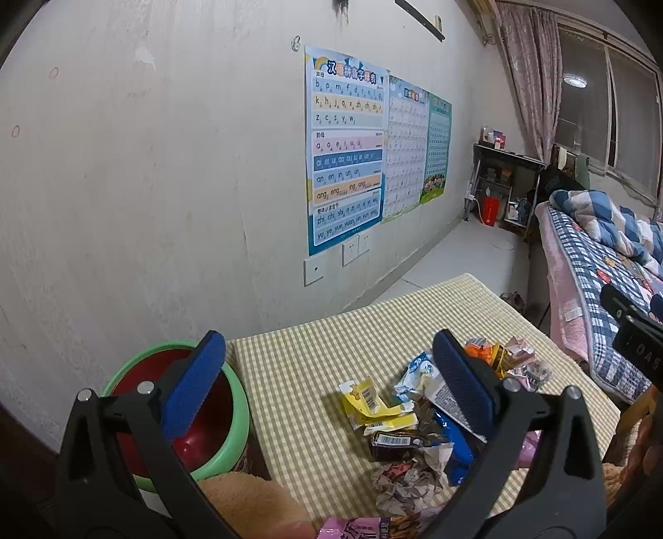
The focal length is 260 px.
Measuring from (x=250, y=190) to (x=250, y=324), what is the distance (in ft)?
1.196

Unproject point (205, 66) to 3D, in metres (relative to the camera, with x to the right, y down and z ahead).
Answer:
(-0.234, -0.368, 0.332)

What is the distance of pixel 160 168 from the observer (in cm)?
36.2

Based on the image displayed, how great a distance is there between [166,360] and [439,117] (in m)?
1.507

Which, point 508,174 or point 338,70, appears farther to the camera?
point 508,174

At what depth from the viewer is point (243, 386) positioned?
0.323 metres

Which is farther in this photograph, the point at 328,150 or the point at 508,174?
the point at 508,174

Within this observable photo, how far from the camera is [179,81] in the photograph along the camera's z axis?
0.312 meters

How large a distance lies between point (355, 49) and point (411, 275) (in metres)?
1.157

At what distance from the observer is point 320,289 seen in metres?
0.858

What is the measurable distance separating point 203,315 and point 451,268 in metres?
1.419

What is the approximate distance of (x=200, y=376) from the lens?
0.279ft

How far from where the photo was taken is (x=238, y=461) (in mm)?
216

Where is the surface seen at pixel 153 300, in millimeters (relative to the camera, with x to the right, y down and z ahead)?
(-365, 81, 432)

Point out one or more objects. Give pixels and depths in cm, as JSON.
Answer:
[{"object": "green bin", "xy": [238, 419], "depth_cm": 24.7}, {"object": "checkered counter", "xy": [314, 344], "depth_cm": 39.6}]

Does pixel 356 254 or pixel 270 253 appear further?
pixel 356 254

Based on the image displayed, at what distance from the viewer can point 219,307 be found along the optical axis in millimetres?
572

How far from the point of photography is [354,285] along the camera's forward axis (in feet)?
3.368
